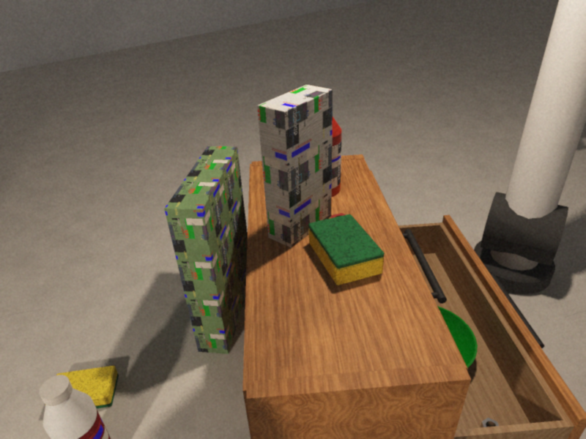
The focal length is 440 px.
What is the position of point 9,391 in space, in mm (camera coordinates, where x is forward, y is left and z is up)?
(658, 429, -261)

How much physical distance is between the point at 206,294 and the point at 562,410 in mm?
469

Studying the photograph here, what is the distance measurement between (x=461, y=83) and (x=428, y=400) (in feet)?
5.71

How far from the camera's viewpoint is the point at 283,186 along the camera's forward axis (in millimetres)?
509

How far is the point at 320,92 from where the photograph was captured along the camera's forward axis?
1.653 ft

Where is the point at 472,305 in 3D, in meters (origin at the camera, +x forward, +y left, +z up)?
(0.713, -0.293, -0.141)

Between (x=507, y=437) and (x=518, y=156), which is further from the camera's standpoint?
(x=518, y=156)

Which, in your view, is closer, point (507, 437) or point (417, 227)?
point (507, 437)

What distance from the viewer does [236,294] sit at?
0.74 metres

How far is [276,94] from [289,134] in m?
1.43

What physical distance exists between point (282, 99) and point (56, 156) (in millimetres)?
1158

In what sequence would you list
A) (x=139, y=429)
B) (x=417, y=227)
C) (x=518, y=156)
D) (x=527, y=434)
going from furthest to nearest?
(x=417, y=227) → (x=518, y=156) → (x=139, y=429) → (x=527, y=434)

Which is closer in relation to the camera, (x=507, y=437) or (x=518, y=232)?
(x=507, y=437)

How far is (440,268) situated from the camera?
82.7 centimetres

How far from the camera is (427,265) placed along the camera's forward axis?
60.0 cm

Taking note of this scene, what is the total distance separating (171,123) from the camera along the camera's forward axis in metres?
1.59

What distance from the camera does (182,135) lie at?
1486mm

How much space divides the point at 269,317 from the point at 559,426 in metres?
0.35

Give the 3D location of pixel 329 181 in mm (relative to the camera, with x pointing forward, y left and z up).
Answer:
(576, -49, 51)

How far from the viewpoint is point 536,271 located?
78.7 centimetres

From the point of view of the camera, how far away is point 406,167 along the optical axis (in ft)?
4.02

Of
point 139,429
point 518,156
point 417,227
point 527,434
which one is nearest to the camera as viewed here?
point 527,434

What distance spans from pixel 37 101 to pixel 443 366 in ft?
6.68
